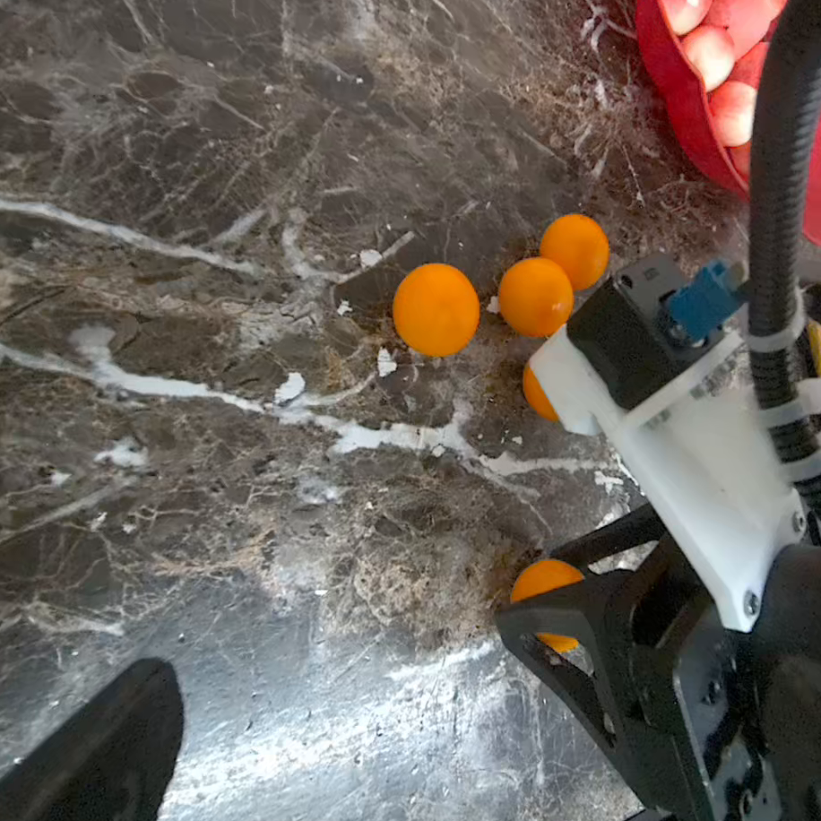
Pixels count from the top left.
How wide must the gripper open to fit around the small orange fruit at <435, 310>?
A. 3.3 cm B. 6.4 cm
A

